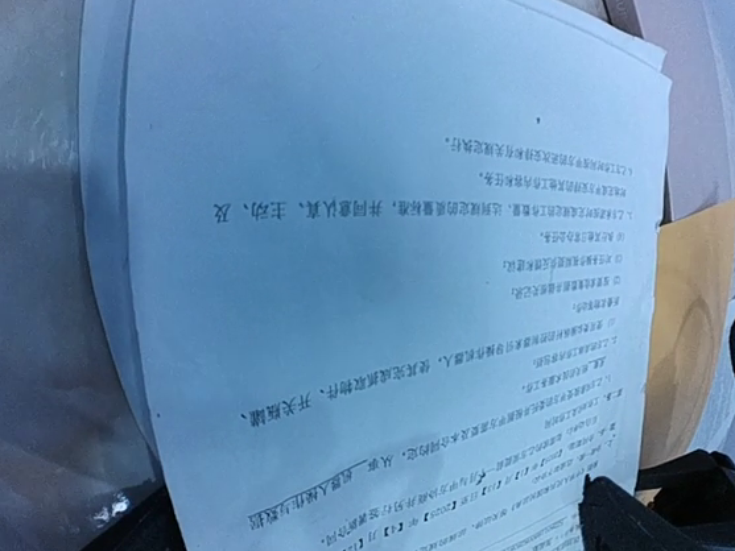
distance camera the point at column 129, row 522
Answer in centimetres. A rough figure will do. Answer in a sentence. Relative to the camera, the point at column 129, row 522 sits at a depth of 7 centimeters.
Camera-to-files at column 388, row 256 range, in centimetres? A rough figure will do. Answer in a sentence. The estimated depth of the files at column 388, row 256 from the camera is 11 centimeters.
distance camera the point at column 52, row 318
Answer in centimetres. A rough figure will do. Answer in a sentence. The depth of the point at column 52, row 318 is 8 centimeters.
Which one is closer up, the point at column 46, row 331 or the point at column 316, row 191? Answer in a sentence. Between the point at column 46, row 331 and the point at column 316, row 191, the one more in the foreground is the point at column 46, row 331.
